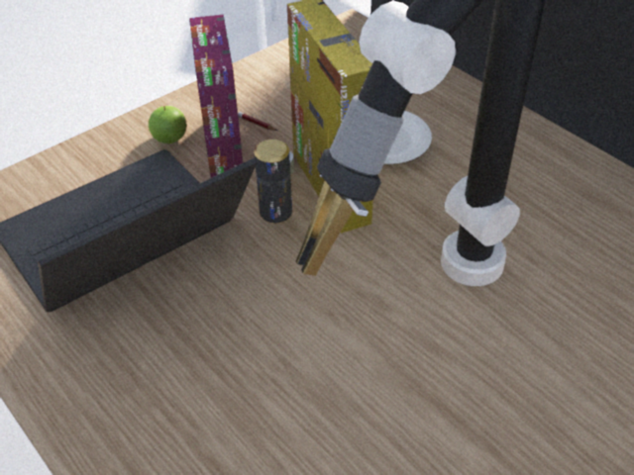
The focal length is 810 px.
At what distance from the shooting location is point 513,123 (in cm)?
99.8

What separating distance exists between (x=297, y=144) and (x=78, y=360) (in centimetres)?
50.6

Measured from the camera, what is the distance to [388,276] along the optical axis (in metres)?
1.20

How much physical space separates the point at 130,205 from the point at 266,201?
0.23 m

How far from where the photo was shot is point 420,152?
4.524ft

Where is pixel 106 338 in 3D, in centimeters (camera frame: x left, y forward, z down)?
(29.4, 112.6, 14.2)

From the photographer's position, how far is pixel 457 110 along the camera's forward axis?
4.876ft

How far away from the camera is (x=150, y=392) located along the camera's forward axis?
106.3cm

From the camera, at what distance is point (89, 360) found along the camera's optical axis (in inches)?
43.31

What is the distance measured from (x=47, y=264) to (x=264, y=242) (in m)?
0.36

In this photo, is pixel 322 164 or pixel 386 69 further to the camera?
pixel 322 164

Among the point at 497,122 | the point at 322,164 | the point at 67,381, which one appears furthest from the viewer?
the point at 67,381

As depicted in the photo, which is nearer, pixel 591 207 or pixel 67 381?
pixel 67 381

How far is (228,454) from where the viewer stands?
1.00 m

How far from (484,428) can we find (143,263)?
55.3 cm

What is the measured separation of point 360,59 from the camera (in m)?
1.08

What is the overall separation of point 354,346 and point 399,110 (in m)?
0.37

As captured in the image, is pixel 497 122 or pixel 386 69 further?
pixel 497 122

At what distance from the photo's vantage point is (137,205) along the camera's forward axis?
1.30 m

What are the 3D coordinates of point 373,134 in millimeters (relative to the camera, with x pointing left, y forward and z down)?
(-62, 878, -113)

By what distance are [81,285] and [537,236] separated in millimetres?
688

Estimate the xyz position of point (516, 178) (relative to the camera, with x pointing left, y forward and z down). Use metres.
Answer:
(-0.334, 1.350, -0.099)

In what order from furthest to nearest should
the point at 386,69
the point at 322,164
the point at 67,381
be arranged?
the point at 67,381
the point at 322,164
the point at 386,69
